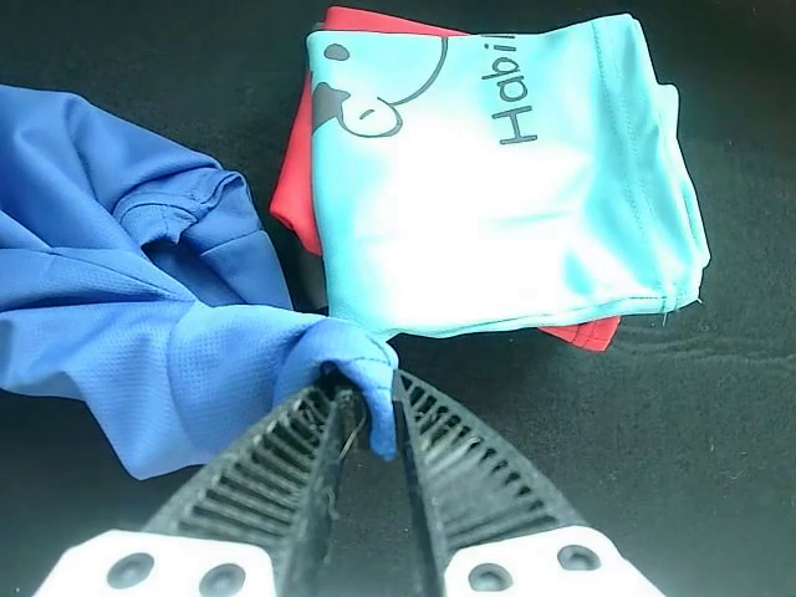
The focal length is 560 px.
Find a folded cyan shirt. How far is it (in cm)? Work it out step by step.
Position in the image: (496, 187)
Edge pixels: (312, 187), (685, 167)
Size in pixels = √((685 - 312)² + (187 - 167)²) = 374 px
Real size ≈ 16.8 cm
Distance from the camera = focal length · real size / size in pixels = 560 · 16.8 / 374 = 25.2 cm
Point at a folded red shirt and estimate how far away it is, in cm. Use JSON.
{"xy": [296, 187], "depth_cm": 24.2}
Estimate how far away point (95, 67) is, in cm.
28.2
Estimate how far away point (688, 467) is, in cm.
33.0
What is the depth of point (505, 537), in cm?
8.3
